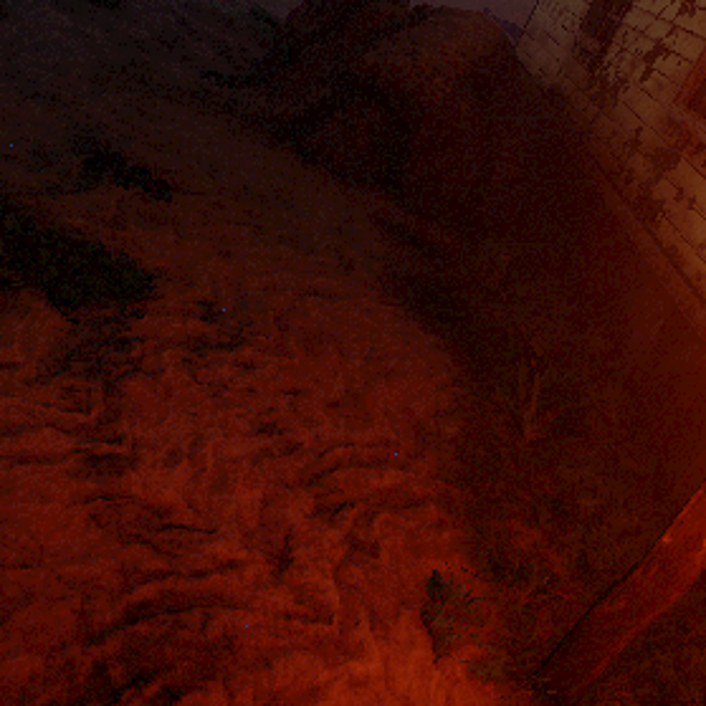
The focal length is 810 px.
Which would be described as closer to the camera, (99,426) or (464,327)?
(99,426)

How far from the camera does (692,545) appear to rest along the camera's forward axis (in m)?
2.91

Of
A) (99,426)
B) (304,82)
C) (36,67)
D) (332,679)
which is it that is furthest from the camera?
(304,82)

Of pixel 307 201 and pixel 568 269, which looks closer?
pixel 307 201

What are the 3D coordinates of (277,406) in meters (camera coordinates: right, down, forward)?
(-0.40, 0.27, 4.28)

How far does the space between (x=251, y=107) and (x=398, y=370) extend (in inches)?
164

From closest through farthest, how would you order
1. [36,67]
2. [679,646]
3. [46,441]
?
[46,441] → [679,646] → [36,67]

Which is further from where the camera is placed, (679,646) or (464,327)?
(464,327)

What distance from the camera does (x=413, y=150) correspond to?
7.74 m

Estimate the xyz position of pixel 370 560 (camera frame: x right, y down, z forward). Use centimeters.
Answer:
(8, 92, 365)

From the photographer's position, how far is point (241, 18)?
466 inches

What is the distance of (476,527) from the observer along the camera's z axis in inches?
163

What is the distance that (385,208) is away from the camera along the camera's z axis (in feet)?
24.9

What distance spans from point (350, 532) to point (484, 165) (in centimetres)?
524

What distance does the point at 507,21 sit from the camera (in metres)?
19.3

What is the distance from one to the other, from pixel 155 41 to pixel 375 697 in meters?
7.82

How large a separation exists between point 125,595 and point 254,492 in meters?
0.84

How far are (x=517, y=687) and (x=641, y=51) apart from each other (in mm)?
7045

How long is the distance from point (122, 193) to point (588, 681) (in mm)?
4147

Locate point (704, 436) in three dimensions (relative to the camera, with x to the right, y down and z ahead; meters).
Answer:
(2.18, 0.51, 5.00)

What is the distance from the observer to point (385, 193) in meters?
7.96

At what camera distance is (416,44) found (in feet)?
25.8

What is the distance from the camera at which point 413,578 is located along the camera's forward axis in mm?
3682
